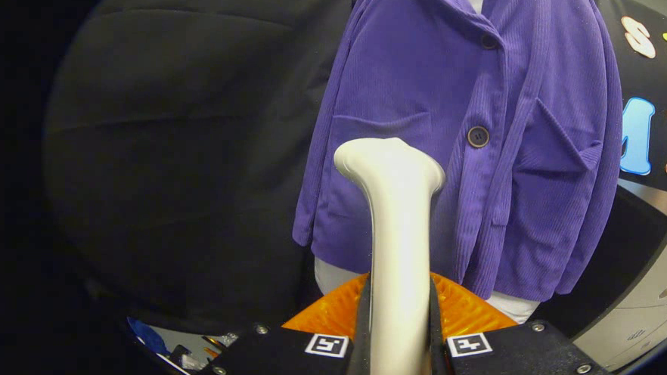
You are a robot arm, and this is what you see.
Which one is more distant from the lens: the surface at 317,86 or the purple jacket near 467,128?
The surface at 317,86 sits farther back.
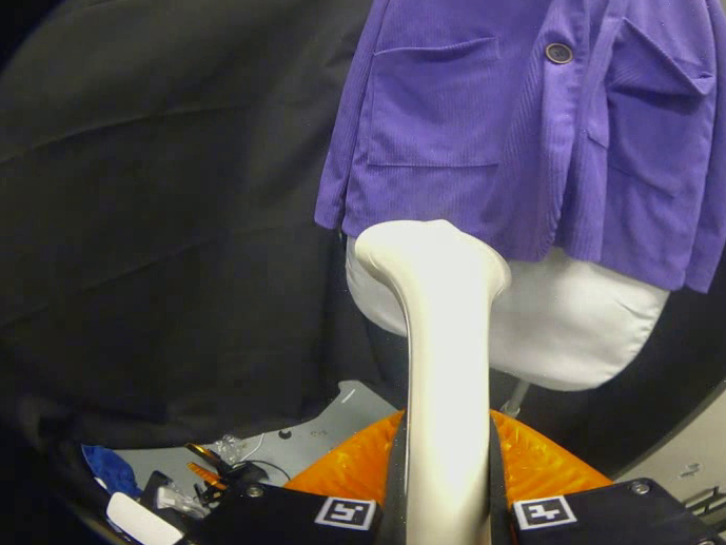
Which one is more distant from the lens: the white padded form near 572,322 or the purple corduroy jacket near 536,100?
The white padded form sits farther back.
